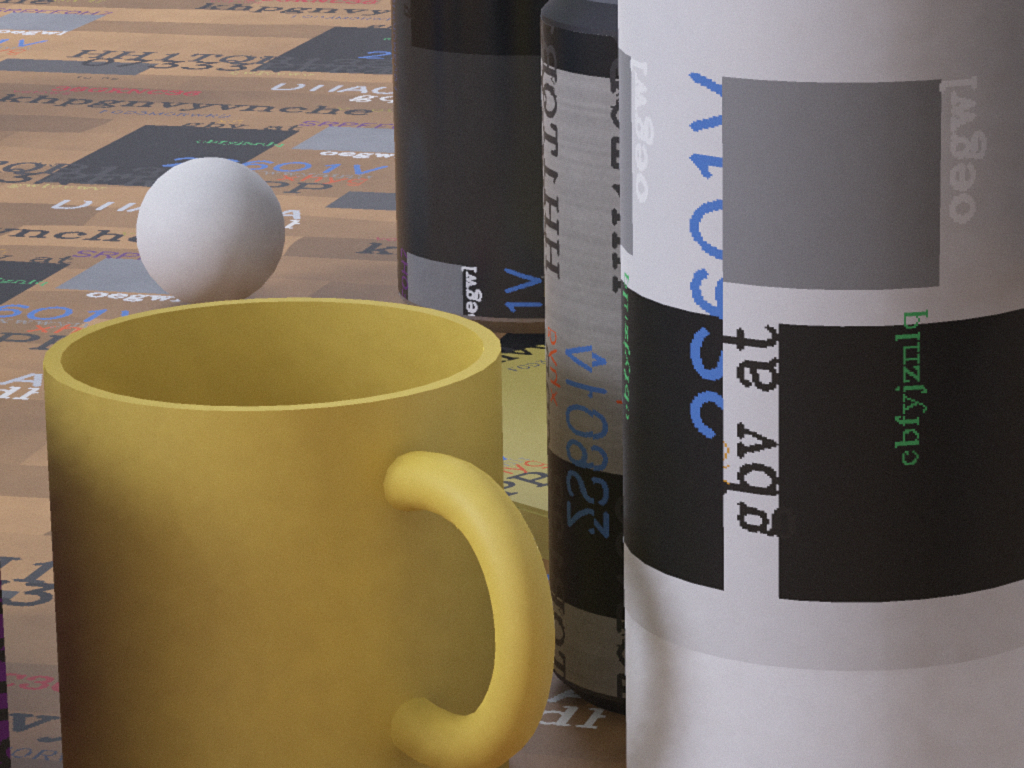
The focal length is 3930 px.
(1) Is the gap between the camera and the mug at (290, 541) smaller than 160 cm? (yes/no)
Solution: yes
(2) Is the ball at (210, 231) located more distant from the camera compared to the spot at pixel (733, 50)? (yes/no)
Solution: yes
(3) Depth estimate for the spot at pixel (956, 241), please. Measure in cm. Tell me briefly.
Solution: Around 62.0 cm.
